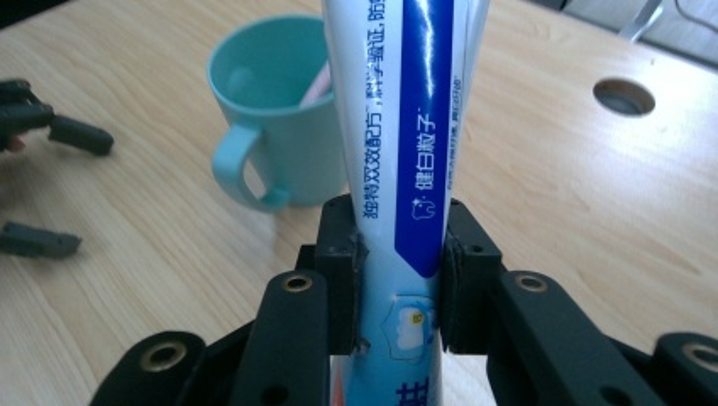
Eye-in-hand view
Question: Give me the range from the camera to the teal mug located at (x=276, y=119).
Answer: 18.1cm

Question: Of pixel (x=686, y=73) and pixel (x=375, y=354), is the latter farther from the camera?
Answer: No

Question: How far is pixel (x=381, y=259) from the teal mug located at (x=276, y=119)?
Answer: 12.2cm

Question: Camera-wise, pixel (x=95, y=192) or pixel (x=381, y=259), which is closer?
Answer: Pixel (x=381, y=259)

